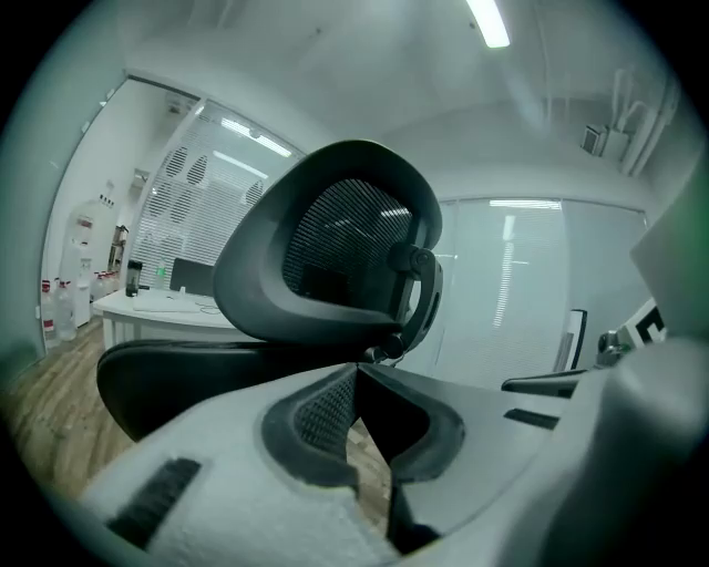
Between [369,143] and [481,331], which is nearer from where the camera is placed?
[369,143]

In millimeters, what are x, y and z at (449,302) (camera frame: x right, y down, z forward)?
(1015, 222, 1646)

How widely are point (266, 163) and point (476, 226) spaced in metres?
2.27

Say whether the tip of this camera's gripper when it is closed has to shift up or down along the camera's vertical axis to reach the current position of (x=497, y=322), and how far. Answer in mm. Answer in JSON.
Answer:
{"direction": "down", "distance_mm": 337}

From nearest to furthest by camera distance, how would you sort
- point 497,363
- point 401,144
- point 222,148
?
1. point 222,148
2. point 497,363
3. point 401,144

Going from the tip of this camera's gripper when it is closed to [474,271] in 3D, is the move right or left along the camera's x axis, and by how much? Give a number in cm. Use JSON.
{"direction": "right", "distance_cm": 124.4}

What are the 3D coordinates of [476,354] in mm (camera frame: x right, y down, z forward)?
(1204, 717, 1353)

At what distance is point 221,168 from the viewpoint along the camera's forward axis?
1020 mm

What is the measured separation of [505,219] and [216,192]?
276.2 cm

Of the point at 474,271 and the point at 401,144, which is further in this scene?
the point at 401,144

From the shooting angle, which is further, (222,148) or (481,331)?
(481,331)

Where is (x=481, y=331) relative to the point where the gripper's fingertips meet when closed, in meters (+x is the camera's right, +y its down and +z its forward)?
(1.238, 0.434, 1.267)

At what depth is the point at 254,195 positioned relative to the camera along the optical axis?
127.4cm

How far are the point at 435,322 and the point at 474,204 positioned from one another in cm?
144.9

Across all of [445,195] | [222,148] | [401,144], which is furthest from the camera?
[401,144]

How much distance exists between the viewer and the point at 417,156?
2147 millimetres

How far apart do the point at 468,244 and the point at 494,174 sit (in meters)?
0.97

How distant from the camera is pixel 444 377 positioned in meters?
1.50

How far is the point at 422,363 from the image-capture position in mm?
1681

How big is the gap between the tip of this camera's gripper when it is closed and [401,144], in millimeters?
3426

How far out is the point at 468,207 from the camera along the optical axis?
1640 mm

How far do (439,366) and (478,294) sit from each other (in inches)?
33.76

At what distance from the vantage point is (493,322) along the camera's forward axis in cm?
131.8

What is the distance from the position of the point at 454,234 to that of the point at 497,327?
110.2 centimetres

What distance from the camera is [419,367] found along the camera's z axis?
169.5 centimetres

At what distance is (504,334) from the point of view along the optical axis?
122.7cm

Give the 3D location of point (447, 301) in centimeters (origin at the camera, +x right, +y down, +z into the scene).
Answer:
(99.8, 21.1, 166.4)
